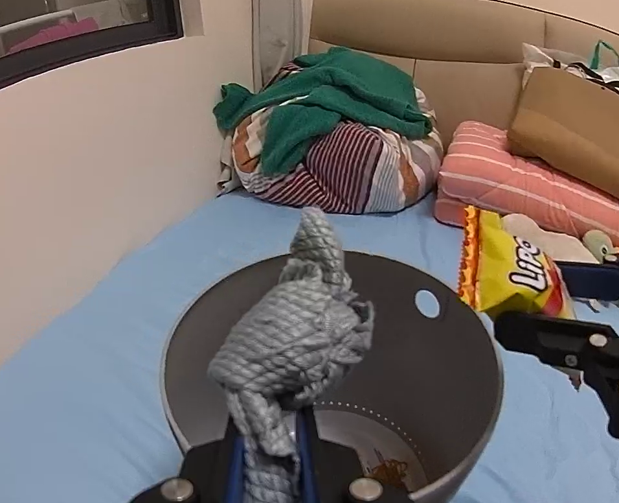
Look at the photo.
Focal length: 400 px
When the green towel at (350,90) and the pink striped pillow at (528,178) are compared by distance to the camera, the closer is the pink striped pillow.
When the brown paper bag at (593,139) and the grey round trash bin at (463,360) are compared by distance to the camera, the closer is the grey round trash bin.
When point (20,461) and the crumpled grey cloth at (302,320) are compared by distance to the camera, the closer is the crumpled grey cloth at (302,320).
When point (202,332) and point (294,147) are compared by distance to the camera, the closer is point (202,332).
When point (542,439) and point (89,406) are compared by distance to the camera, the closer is point (542,439).
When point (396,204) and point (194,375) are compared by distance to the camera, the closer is point (194,375).
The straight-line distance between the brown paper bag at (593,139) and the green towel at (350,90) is 628 mm.
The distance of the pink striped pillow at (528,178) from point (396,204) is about 346 mm.
